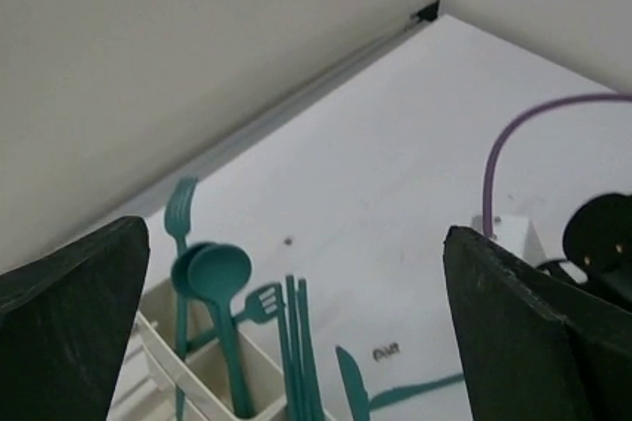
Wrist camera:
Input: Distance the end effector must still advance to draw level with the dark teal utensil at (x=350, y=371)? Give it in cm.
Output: Close to 3.8cm.
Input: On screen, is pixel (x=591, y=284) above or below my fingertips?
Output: In the shot, pixel (x=591, y=284) is below the fingertips.
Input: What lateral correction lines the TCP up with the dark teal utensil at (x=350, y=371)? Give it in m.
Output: 0.025m to the right, approximately.
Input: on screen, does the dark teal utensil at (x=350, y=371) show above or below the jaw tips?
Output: In the photo, the dark teal utensil at (x=350, y=371) is below the jaw tips.
